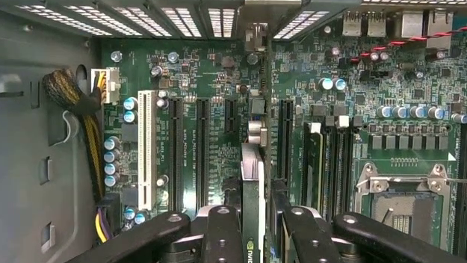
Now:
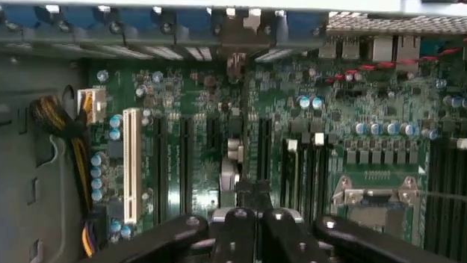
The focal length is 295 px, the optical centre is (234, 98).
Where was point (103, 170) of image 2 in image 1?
[116, 155]
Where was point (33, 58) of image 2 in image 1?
[46, 30]
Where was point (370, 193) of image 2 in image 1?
[397, 181]
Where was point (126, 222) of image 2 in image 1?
[140, 209]
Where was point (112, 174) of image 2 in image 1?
[126, 160]
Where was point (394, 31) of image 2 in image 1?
[425, 4]
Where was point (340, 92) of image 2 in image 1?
[364, 74]
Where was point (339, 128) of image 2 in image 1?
[364, 112]
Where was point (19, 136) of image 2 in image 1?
[32, 111]
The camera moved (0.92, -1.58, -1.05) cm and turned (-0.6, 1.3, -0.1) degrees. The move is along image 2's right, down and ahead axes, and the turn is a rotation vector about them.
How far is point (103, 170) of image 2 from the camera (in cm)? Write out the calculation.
Match in image 1: (116, 155)
Lens distortion: small
Without the rotation = (116, 155) rotated by (0.6, -1.3, 0.1) degrees = (108, 152)
Shift in y = 152 − 170 = -18 px
Pixels from centre = 152 − 98 = 54 px
Depth = (focal length × move down − pixels from centre × move ahead) / shift = (295 × (-1.58) − 54 × (-1.05)) / (-18) = (-466.1 − (-56.7)) / (-18) = -409.4 / (-18) = 22.7 cm
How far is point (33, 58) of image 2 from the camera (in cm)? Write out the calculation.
Match in image 1: (46, 30)
Lens distortion: small
Without the rotation = (46, 30) rotated by (0.6, -1.3, 0.1) degrees = (36, 25)
Shift in y = 25 − 58 = -33 px
Pixels from centre = 25 − 98 = -73 px
Depth = (focal length × move down − pixels from centre × move ahead) / shift = (295 × (-1.58) − (-73) × (-1.05)) / (-33) = (-466.1 − 76.65) / (-33) = -542.75 / (-33) = 16.4 cm
